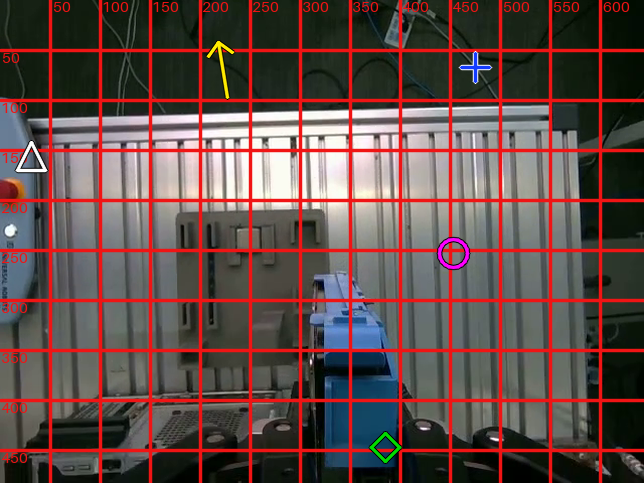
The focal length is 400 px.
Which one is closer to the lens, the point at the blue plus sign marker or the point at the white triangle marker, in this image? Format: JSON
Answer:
{"estimate": "point at the white triangle marker"}
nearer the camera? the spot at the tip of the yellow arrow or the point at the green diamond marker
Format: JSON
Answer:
{"estimate": "point at the green diamond marker"}
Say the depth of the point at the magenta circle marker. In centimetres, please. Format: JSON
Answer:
{"estimate_cm": 57.7}
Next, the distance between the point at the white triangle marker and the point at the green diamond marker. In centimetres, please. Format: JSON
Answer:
{"estimate_cm": 59.6}
